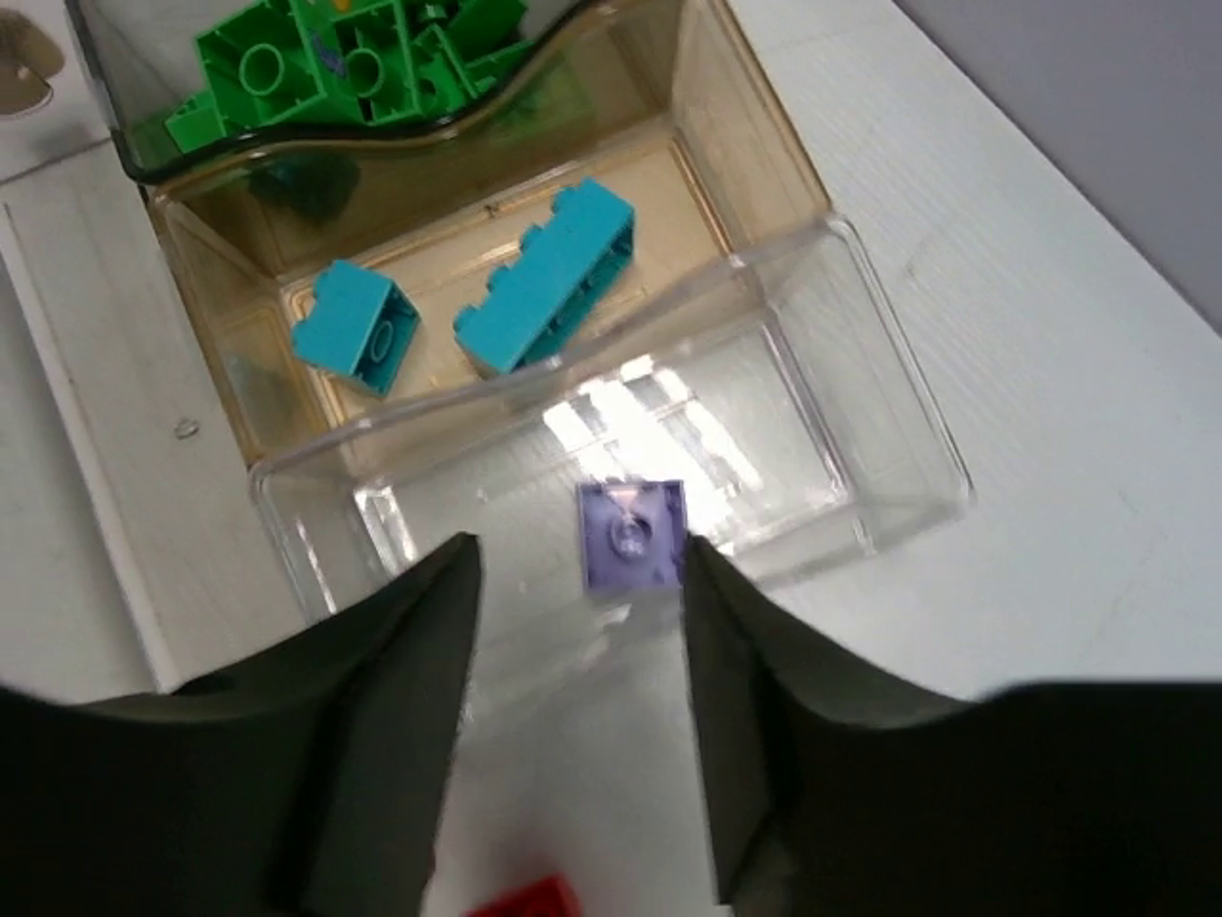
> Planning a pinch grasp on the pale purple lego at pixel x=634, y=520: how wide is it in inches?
1.2 in
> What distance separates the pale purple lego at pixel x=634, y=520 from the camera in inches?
8.9 in
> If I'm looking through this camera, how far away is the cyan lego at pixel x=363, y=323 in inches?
8.6 in
